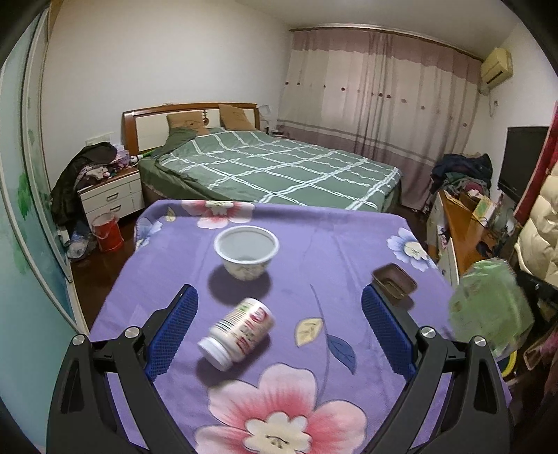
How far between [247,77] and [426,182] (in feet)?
9.21

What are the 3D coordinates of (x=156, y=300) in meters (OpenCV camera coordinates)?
(-0.173, 0.100, 0.261)

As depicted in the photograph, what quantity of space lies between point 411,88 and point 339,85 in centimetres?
104.7

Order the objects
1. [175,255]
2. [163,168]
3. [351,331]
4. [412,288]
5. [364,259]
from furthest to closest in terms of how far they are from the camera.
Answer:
1. [163,168]
2. [364,259]
3. [175,255]
4. [412,288]
5. [351,331]

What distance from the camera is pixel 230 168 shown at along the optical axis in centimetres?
133.4

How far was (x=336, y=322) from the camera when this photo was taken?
263mm

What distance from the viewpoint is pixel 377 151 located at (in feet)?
8.53

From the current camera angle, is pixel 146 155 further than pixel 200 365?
Yes

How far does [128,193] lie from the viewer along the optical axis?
4.909 feet

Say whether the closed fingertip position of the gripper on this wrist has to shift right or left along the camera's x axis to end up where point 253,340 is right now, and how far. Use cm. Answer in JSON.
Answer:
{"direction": "left", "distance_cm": 2.4}

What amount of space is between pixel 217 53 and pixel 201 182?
201.7cm

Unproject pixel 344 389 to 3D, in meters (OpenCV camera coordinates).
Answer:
(0.075, 0.177, 0.181)

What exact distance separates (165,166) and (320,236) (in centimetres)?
140.1

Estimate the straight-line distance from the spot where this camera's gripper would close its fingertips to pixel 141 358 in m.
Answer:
0.09

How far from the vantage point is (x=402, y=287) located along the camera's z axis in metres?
0.31

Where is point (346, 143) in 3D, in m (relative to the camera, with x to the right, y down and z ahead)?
(1.009, -1.253, 2.829)

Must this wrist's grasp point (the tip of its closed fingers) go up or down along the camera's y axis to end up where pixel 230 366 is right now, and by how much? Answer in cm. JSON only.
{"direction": "down", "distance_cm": 10.5}

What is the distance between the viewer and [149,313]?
24.0 cm

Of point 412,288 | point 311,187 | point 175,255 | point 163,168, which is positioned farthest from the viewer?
point 163,168

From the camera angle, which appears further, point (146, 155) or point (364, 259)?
point (146, 155)

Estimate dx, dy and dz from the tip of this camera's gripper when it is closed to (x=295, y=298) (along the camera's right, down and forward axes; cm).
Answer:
(2.8, 6.3, 16.8)

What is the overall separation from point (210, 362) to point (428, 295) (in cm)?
36.2

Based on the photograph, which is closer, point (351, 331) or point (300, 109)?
point (351, 331)

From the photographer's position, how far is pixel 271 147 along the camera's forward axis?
210.4cm

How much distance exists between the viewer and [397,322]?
7.3 cm

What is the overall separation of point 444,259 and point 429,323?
0.94 m

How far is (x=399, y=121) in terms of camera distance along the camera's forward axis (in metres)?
2.25
